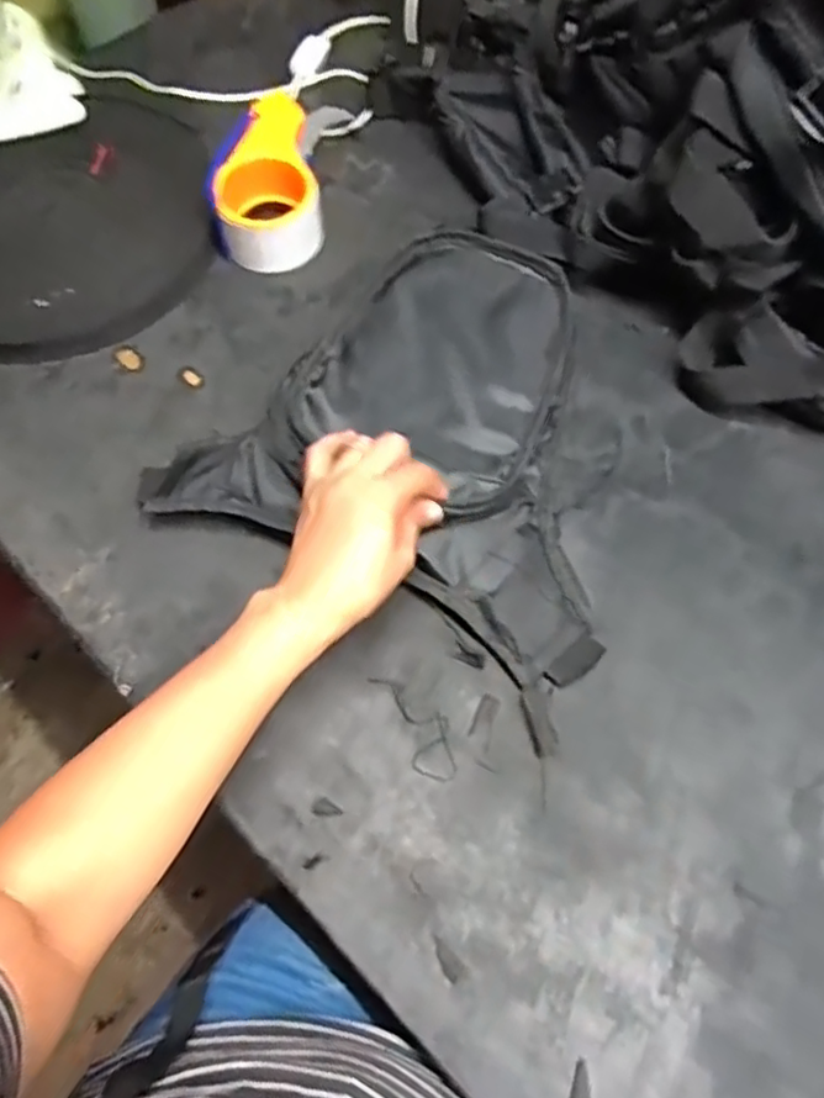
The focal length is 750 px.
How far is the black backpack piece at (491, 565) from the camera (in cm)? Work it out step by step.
Edges: (143, 481), (556, 738)
Real size ≈ 33.5 cm
Size in the image = √((556 − 143)² + (738 − 481)²) = 486 px
Depth = focal length × real size ÷ size in the image = 750 × 33.5 ÷ 486 = 51.7 cm
